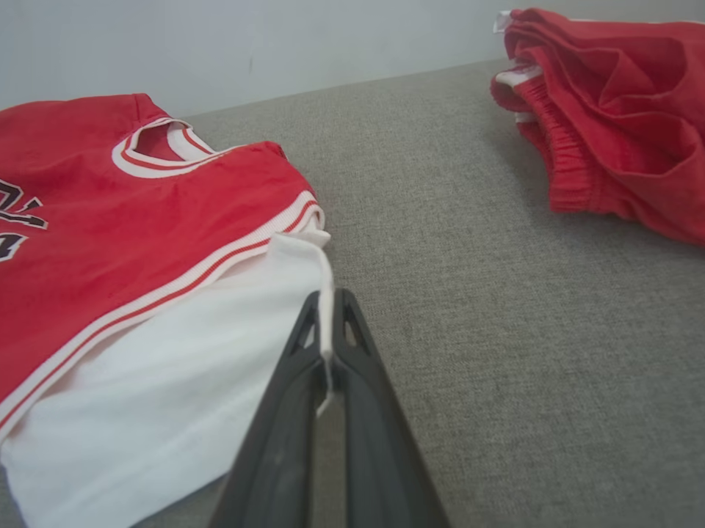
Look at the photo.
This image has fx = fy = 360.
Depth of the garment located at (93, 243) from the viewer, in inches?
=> Approx. 7.0 inches
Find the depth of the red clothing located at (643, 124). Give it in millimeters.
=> Approx. 128 millimeters
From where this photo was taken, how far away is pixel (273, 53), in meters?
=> Approx. 0.482 meters
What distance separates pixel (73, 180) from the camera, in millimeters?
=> Approx. 238 millimeters
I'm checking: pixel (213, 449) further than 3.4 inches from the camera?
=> Yes
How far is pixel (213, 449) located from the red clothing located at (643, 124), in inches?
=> Approx. 7.1 inches
